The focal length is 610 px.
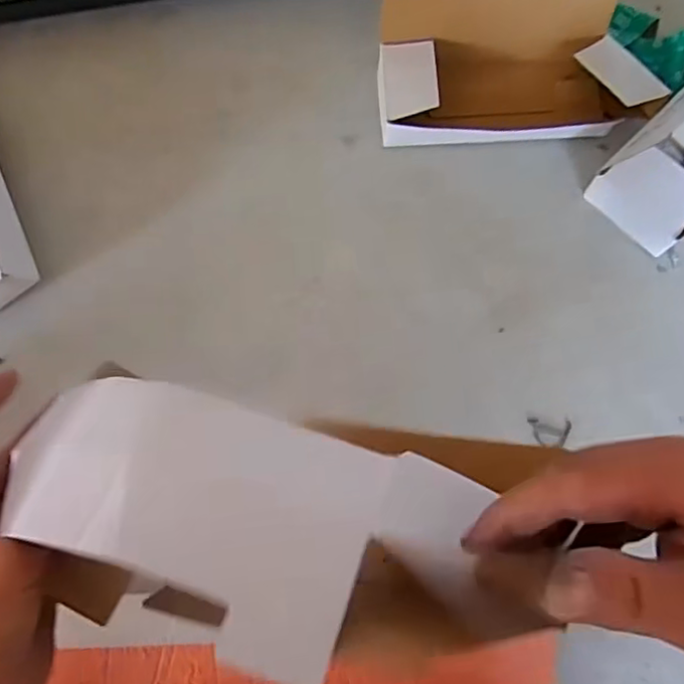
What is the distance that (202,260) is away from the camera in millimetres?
568

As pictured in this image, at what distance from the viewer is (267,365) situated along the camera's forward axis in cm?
53.5

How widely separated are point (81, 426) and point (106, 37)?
1.601ft

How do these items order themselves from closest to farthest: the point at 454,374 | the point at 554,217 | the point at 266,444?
the point at 266,444 → the point at 454,374 → the point at 554,217

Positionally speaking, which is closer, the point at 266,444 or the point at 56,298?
the point at 266,444

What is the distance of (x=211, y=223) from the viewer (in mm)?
577

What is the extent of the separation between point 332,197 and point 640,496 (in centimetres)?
44.0

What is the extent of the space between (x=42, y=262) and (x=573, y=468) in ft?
1.652

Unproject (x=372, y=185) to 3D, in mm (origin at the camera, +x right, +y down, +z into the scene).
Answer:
(30, -151, 582)

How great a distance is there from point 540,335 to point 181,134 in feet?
1.300

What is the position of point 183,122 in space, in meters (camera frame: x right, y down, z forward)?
(-0.157, -0.218, 0.600)

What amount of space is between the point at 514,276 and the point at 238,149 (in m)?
0.295

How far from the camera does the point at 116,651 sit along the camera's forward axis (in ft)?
1.545

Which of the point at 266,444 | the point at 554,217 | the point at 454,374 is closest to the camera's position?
the point at 266,444

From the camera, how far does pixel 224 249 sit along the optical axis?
0.572m

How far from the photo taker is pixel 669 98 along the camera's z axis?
0.584 metres

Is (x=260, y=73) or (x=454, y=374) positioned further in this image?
(x=260, y=73)

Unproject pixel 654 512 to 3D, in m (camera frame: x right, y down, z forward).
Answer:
(0.102, 0.055, 0.201)

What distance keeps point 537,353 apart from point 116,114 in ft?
1.524

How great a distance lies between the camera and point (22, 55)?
598mm

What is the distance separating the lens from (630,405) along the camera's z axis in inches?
21.54

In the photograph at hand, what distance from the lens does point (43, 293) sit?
0.554 m

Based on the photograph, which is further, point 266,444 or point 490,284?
point 490,284
